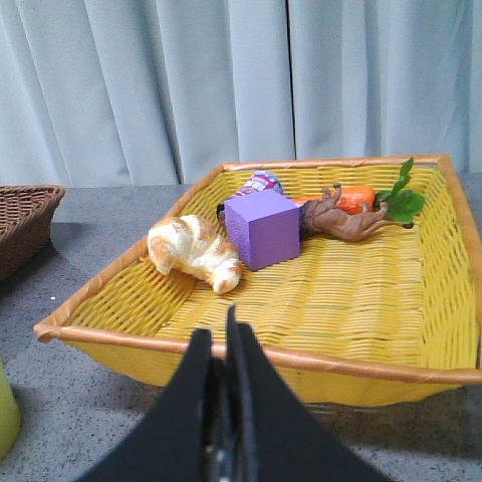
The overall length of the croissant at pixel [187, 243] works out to 93 millimeters.
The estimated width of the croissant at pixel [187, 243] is 56 millimeters.
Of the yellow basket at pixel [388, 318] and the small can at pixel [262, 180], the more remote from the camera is the small can.
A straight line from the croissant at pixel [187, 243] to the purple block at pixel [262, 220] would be 81 millimeters long.
